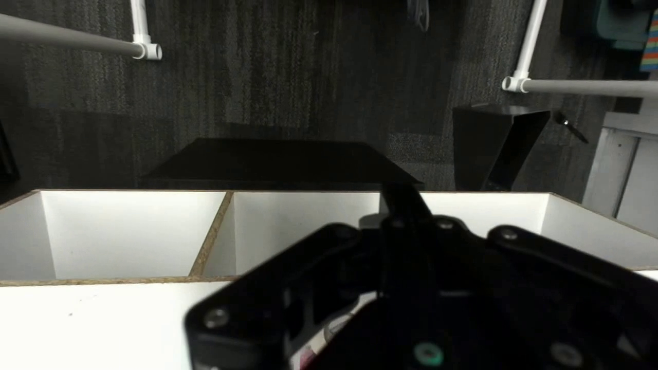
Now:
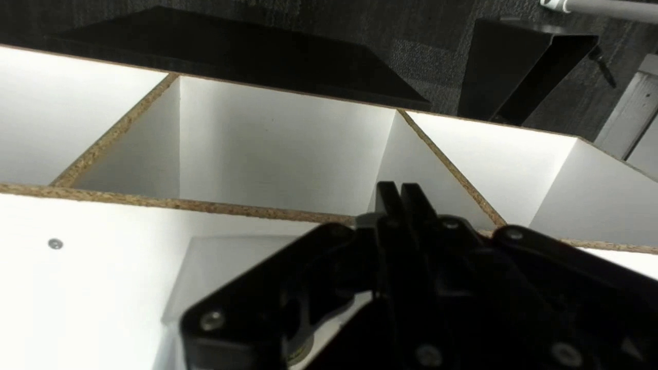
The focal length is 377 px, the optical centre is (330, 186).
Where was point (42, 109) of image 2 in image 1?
[134, 231]
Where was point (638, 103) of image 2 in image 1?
[613, 153]
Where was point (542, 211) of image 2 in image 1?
hidden
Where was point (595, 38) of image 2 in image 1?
[548, 112]
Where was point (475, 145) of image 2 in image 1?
[466, 211]
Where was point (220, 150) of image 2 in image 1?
[266, 244]
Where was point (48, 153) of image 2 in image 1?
[137, 264]
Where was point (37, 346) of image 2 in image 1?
out of view
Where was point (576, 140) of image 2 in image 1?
[548, 195]
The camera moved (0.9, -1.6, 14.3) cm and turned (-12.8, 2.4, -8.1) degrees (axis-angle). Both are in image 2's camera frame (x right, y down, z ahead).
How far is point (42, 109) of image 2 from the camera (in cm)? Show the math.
Same point in image 1: (134, 231)
Lens distortion: small
With the camera's turn undone = (134, 231) rotated by (12.8, -2.4, 8.1) degrees = (114, 117)
Disparity in x = 114 - 42 = 72 px
Pixels from centre = 114 - 330 = -216 px
Depth = (focal length · move right - pixels from centre · move ahead) / disparity = (377 · 0.9 - (-216) · 14.3) / 72 = (339.3 - (-3088.8)) / 72 = 3428.1 / 72 = 47.6 cm
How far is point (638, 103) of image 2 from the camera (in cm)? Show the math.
Same point in image 1: (613, 153)
Lens distortion: small
With the camera's turn undone = (613, 153) rotated by (12.8, -2.4, 8.1) degrees = (606, 108)
Disparity in x = 606 - 638 = -32 px
Pixels from centre = 606 - 330 = 276 px
Depth = (focal length · move right - pixels from centre · move ahead) / disparity = (377 · 0.9 - 276 · 14.3) / (-32) = (339.3 - 3946.8) / (-32) = -3607.5 / (-32) = 112.7 cm
